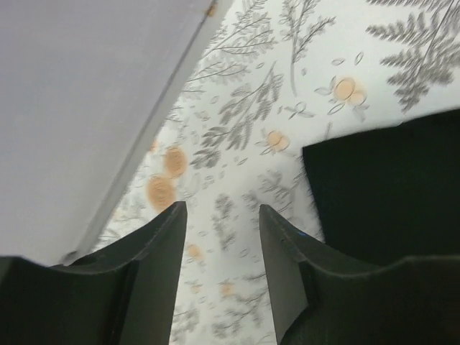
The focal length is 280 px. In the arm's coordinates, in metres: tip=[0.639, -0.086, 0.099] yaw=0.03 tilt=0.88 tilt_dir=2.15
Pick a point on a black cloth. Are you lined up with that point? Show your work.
Black cloth: at (385, 185)
Where the gripper would land, going straight down: (277, 184)
Offset right in the picture ≈ 0.072 m
Offset up in the picture ≈ 0.009 m
Picture right, in the arm's axes = (cos(yaw), sin(yaw)) = (cos(0.03), sin(0.03)) = (1.000, 0.030)
Picture up, in the arm's axes = (-sin(yaw), cos(yaw)) = (-0.030, 1.000)
Move = offset right · picture right + offset up · picture up = 0.072 · (1.000, 0.030) + 0.009 · (-0.030, 1.000) = (0.072, 0.011) m
Goal = tip + move = (0.639, -0.086) + (0.072, 0.011) = (0.711, -0.075) m
Length of the move = √(0.072² + 0.011²) = 0.073 m
Lined up (within 0.02 m)? 0.073 ≥ 0.02, so no
